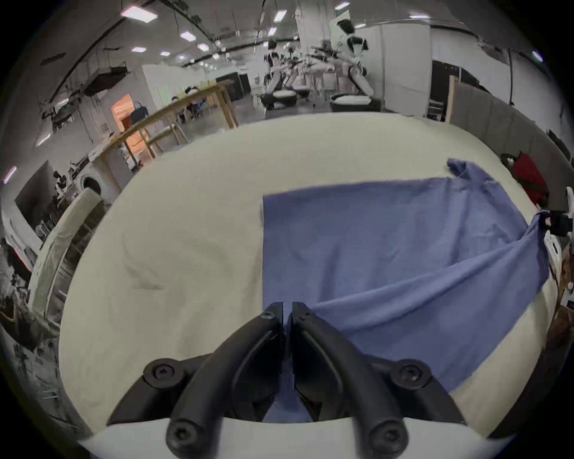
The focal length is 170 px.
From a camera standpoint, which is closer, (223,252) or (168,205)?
(223,252)

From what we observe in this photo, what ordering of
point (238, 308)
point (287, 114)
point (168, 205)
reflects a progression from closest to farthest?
point (238, 308), point (168, 205), point (287, 114)

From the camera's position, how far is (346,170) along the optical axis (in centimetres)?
32.3

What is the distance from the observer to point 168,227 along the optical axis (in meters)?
0.289

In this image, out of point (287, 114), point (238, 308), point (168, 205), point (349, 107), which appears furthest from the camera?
point (287, 114)

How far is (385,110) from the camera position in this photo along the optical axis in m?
2.255

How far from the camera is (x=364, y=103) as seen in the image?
1.642 m

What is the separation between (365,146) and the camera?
0.392 metres

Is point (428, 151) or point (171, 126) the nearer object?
point (428, 151)

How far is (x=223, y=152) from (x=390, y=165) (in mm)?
490

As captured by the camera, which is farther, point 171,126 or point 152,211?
point 171,126

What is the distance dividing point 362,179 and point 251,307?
0.284 m

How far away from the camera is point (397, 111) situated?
2.031m

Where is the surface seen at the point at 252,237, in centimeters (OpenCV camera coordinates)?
(-5.0, 1.0, 24.0)

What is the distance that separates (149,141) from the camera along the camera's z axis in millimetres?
1786

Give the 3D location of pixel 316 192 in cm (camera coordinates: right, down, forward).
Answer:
(4.7, -6.2, 27.0)

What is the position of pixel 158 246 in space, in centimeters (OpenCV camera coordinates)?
(-24.1, 3.1, 25.8)

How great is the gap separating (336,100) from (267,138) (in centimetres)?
202.7

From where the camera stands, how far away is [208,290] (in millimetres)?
192

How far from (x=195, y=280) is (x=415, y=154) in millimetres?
577

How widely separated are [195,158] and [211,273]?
50.4 centimetres

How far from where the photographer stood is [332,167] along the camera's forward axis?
33.3 centimetres

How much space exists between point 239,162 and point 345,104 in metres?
2.119
